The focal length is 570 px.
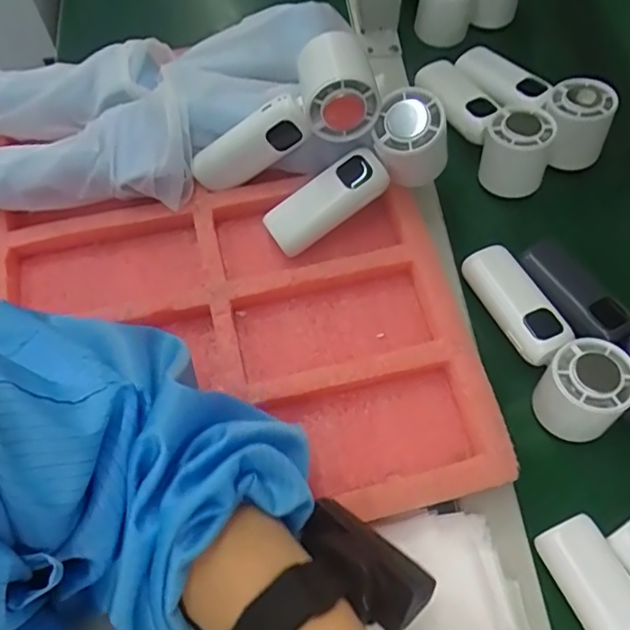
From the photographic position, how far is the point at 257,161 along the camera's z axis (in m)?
0.453

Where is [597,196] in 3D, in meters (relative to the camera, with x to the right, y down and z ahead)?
(0.251, -0.106, 0.509)

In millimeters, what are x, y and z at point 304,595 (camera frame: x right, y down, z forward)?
(-5, 126, 258)

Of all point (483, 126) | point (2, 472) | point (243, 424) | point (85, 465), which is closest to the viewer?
point (2, 472)

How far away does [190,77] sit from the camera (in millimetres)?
447

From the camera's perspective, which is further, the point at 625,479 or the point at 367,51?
the point at 367,51

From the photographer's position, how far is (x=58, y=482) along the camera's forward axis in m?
0.231

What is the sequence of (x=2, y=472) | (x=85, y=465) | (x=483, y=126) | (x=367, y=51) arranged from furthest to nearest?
(x=367, y=51) → (x=483, y=126) → (x=85, y=465) → (x=2, y=472)

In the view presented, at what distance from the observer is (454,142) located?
47.7 centimetres

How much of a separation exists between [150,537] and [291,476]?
0.073 m

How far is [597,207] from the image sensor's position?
1.680 feet

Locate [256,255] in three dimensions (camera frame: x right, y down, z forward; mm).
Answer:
(-46, -46, 444)

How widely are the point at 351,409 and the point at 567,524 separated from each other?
155 millimetres

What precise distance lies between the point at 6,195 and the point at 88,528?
0.926 feet

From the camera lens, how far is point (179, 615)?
274 millimetres

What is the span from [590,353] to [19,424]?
0.337 meters

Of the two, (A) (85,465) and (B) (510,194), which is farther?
(B) (510,194)

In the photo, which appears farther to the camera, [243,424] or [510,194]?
[510,194]

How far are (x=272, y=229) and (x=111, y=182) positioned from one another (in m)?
0.128

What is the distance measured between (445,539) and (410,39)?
476 mm

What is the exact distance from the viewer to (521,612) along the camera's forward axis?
1.147 ft

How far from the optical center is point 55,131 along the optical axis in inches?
18.05

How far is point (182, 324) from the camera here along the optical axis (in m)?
0.424
